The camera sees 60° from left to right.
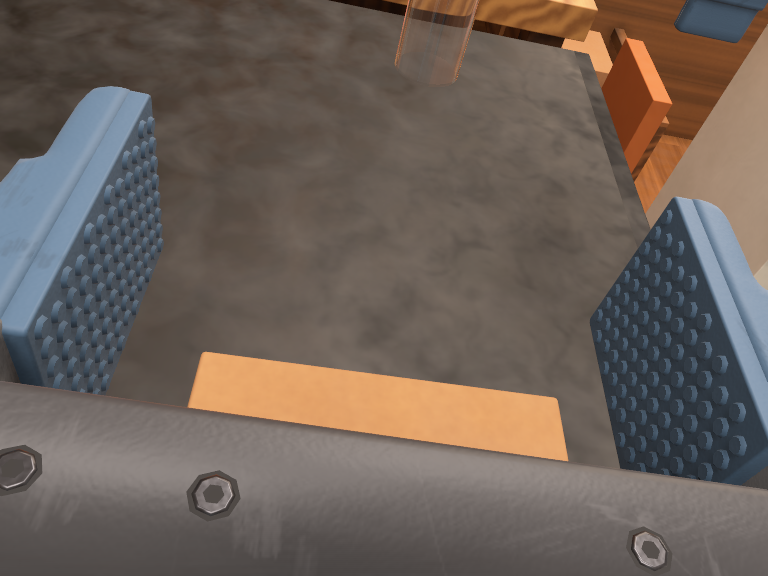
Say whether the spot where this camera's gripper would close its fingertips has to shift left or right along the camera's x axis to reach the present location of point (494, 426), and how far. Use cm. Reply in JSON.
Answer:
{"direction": "right", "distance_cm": 4.4}

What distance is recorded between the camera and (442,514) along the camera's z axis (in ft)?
0.211

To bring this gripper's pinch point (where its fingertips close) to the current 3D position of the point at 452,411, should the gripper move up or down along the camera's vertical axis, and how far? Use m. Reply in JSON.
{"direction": "down", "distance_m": 0.066}

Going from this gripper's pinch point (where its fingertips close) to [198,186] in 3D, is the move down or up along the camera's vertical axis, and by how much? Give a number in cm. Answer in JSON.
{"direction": "up", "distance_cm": 5.6}

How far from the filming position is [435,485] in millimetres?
66

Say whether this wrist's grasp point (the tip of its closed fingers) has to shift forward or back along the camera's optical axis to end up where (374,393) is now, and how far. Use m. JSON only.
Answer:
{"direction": "forward", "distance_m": 0.151}

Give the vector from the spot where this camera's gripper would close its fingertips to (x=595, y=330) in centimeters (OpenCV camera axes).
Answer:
(4.3, 2.2, 1.5)

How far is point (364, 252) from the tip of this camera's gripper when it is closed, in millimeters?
308

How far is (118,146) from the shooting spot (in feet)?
0.330

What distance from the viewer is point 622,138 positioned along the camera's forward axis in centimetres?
137.1

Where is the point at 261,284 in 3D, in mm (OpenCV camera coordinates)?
(-75, -2, 402)

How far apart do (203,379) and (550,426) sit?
0.150m

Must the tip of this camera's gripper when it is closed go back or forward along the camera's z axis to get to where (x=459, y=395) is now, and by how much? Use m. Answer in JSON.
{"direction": "forward", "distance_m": 0.159}

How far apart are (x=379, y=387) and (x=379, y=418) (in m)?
0.015

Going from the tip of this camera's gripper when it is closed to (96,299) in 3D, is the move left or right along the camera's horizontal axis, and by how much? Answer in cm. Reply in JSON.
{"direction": "left", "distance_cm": 4.7}

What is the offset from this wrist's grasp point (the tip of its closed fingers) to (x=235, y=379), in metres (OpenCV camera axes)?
(-0.065, 0.051, 0.143)

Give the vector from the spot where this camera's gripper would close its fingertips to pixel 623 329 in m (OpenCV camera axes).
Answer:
(0.045, 0.021, 0.002)

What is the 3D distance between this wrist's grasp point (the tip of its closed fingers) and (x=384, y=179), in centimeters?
36.9

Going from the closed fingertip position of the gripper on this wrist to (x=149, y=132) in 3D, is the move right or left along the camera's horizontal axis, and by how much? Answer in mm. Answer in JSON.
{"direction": "left", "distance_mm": 44}
